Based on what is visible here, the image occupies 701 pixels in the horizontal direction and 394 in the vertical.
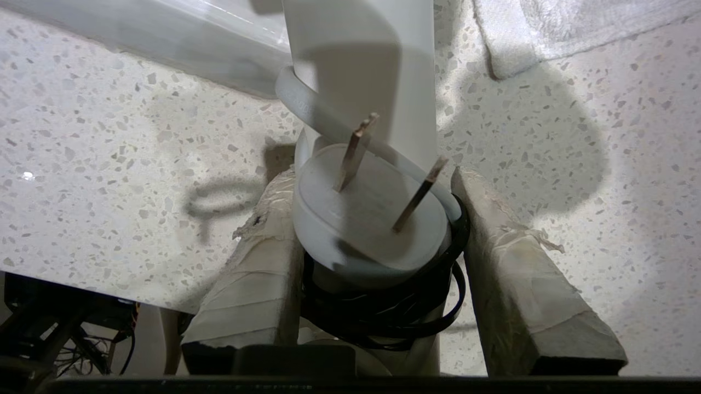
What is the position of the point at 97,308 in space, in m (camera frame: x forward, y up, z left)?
(1.172, -0.369, 0.852)

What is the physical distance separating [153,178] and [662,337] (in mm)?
336

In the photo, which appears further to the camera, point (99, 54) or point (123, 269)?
point (123, 269)

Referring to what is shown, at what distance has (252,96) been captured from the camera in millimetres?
165

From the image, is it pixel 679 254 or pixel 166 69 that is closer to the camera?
pixel 166 69

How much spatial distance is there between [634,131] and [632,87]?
2.3 cm

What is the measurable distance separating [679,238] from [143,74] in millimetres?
301

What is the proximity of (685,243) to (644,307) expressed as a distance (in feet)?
0.159

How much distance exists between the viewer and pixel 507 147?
179 millimetres

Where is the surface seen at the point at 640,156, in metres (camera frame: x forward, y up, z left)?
(0.184, 0.022, -0.151)

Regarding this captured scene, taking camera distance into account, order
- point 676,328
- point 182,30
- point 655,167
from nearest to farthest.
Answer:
1. point 182,30
2. point 655,167
3. point 676,328

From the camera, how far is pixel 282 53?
0.159m

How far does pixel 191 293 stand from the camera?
21.0 cm

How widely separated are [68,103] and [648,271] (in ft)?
1.084

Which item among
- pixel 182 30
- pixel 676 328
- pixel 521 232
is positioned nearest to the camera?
pixel 521 232

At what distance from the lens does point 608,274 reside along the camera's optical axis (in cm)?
21.5

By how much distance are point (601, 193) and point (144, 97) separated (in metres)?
0.238

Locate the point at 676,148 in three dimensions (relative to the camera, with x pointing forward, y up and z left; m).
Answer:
(0.184, 0.026, -0.170)

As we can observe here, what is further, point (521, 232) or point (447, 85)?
point (447, 85)

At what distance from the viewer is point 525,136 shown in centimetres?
17.7

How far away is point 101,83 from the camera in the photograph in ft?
0.524

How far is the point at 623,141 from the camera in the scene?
0.593 ft

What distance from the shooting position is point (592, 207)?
0.640 feet
